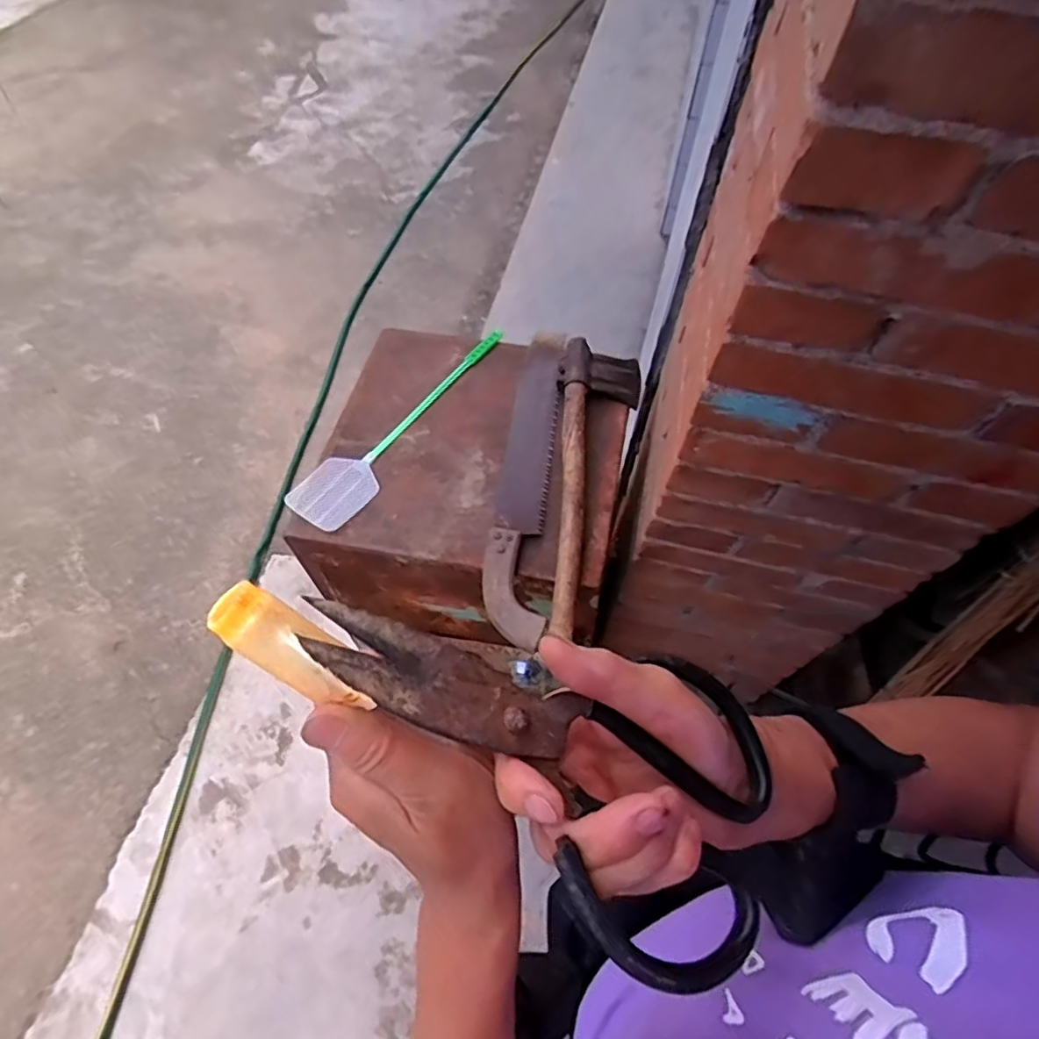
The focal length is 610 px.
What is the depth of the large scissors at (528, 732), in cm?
23.2
